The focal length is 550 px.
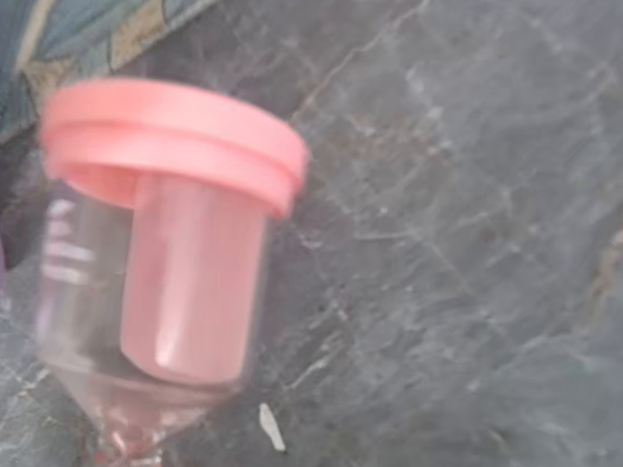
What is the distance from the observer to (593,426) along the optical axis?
100 mm

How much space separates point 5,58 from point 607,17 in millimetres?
113

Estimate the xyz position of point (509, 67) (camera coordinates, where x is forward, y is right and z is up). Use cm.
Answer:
(11.2, 3.2, 2.6)

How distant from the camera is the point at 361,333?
0.106 m

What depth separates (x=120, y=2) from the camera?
0.118m

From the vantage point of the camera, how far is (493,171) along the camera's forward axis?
0.109 metres

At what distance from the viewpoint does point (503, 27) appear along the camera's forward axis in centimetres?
11.3

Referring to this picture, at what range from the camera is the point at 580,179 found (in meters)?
0.107

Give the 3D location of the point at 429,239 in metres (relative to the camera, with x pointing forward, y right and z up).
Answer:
(0.108, 0.020, -0.002)

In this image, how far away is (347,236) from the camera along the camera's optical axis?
4.33 inches

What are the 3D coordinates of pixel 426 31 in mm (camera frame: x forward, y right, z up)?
(115, 19, 33)

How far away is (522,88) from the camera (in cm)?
11.1

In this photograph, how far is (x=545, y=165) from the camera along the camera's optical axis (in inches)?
4.26

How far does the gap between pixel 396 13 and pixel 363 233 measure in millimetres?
39

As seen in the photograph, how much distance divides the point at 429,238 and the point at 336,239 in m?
0.016

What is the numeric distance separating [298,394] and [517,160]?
54 millimetres

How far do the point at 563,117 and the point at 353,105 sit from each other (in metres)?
0.034

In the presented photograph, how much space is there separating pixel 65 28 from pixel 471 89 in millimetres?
82
